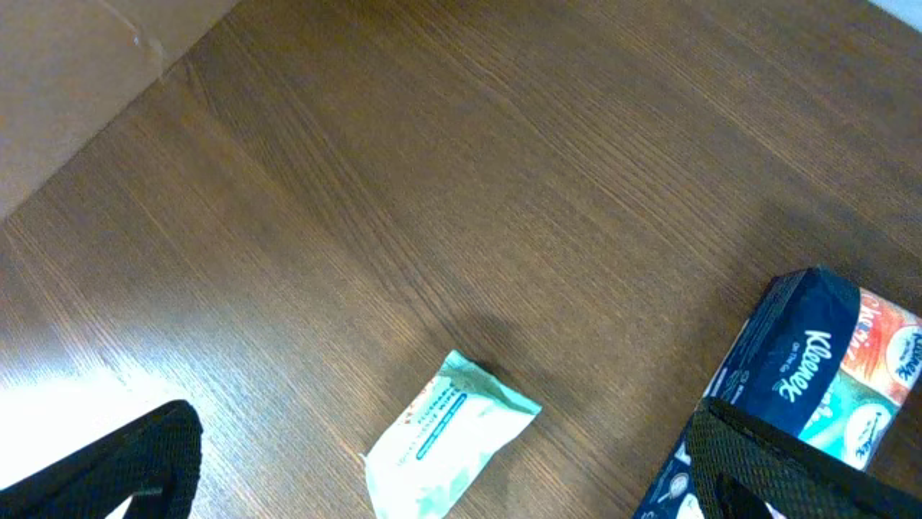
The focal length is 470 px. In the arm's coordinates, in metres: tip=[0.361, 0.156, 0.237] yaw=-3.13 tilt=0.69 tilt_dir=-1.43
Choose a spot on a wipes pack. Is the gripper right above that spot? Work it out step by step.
Wipes pack: at (466, 415)
Going straight down, the gripper lands at: (495, 387)
Error right in the image ≈ -0.018 m
Error up in the image ≈ -0.017 m
Image right, in the arm's axes = (cos(yaw), sin(yaw)) = (cos(-3.13), sin(-3.13)) = (-1.000, -0.012)
Image up, in the arm's axes = (-sin(yaw), cos(yaw)) = (0.012, -1.000)
Move = error right × image right + error up × image up = -0.018 × (-1.000, -0.012) + (-0.017) × (0.012, -1.000) = (0.018, 0.017) m
Goal = tip + move = (0.361, 0.156) + (0.018, 0.017) = (0.379, 0.173) m
Length of the move = √(0.018² + 0.017²) = 0.025 m
Lined up (within 0.02 m)? 0.025 ≥ 0.02, so no
